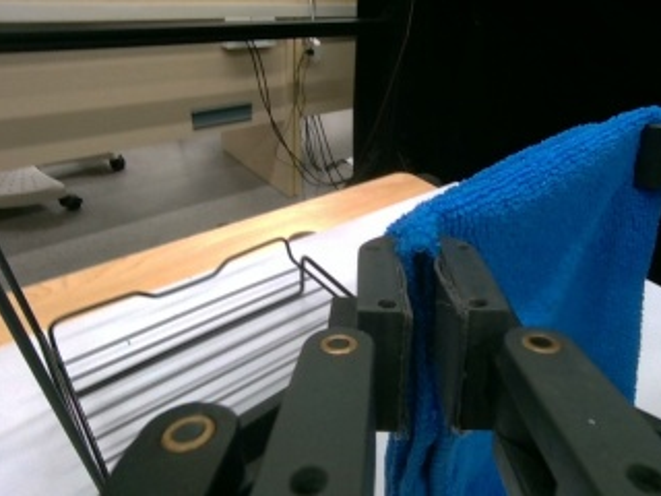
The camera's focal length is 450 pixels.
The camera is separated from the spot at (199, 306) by 41.2 cm.
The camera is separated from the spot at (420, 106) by 148.5 cm.
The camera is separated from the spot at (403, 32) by 129.9 cm.
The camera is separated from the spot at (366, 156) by 157.2 cm.
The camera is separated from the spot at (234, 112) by 153.5 cm.
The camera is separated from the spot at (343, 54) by 163.4 cm.
